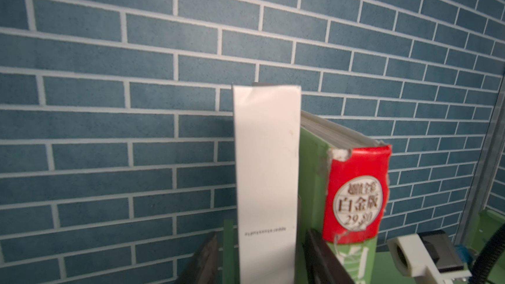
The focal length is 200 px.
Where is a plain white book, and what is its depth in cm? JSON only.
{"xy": [265, 105], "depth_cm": 7.8}
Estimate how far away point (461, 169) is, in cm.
60.9
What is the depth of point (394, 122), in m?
0.46
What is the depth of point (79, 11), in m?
0.24
